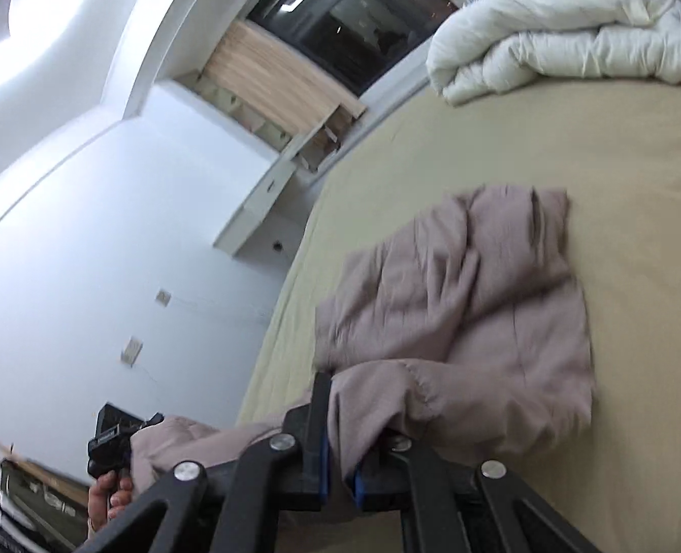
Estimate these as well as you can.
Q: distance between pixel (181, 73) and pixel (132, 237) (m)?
Approx. 1.756 m

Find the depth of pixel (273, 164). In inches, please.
Approx. 94.8 in

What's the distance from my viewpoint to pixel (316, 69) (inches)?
Approx. 100.1 in

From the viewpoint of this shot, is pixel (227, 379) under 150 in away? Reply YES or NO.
YES

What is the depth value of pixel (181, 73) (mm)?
Approx. 2277 mm

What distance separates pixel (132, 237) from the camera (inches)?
Approx. 73.2 in

